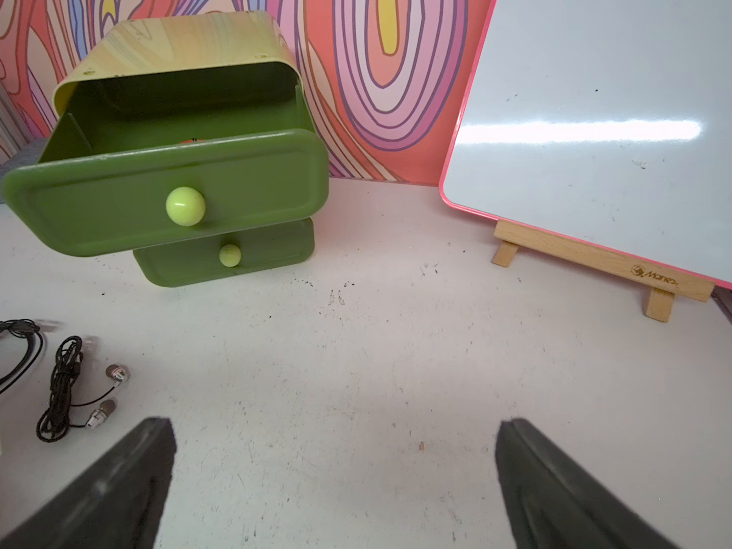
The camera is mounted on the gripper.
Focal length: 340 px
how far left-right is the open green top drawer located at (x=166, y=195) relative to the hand 12.2 cm left.
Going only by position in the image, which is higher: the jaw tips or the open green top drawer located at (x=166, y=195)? The open green top drawer located at (x=166, y=195).
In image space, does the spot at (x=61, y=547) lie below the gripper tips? Yes.
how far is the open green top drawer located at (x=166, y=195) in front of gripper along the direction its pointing About 16.1 cm.
